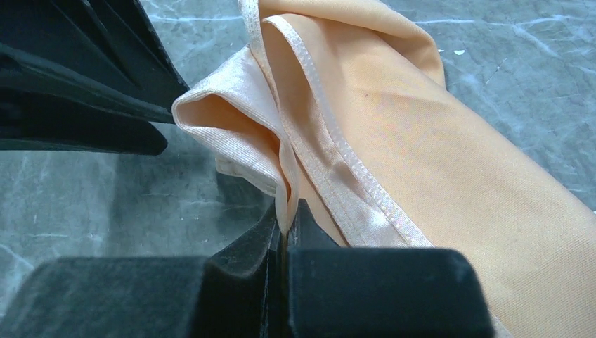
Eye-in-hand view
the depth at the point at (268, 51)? 150 millimeters.
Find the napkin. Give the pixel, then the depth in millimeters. (422, 162), 146 millimeters
